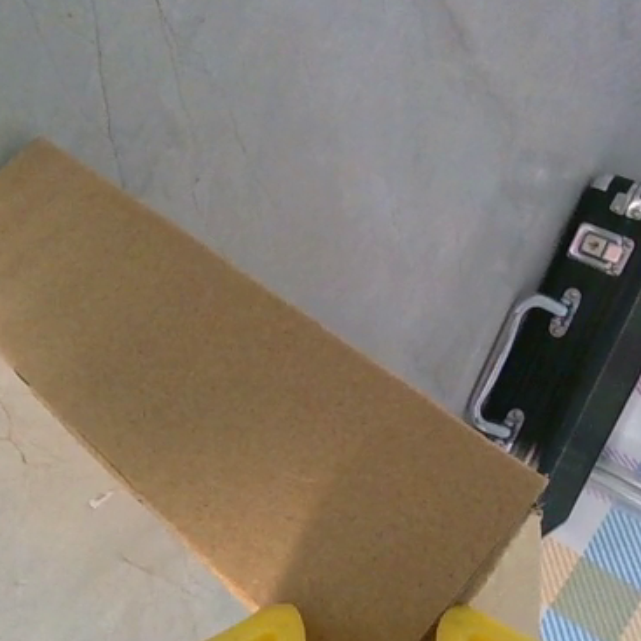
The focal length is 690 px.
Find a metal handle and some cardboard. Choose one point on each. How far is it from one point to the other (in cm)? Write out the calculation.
Metal handle: pixel (559, 310), depth ≈ 47.7 cm
Cardboard: pixel (330, 493), depth ≈ 10.3 cm
Gap across the image ≈ 15.8 cm
Depth gap = 47.7 − 10.3 = 37.4 cm
Straight-line distance = √(gap across the image² + depth gap²) = √(15.8² + 37.4²) = 40.6 cm
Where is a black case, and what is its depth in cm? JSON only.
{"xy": [575, 344], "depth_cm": 48.3}
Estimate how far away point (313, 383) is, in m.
0.112
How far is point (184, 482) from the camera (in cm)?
11.0
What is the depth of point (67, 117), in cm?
16.4
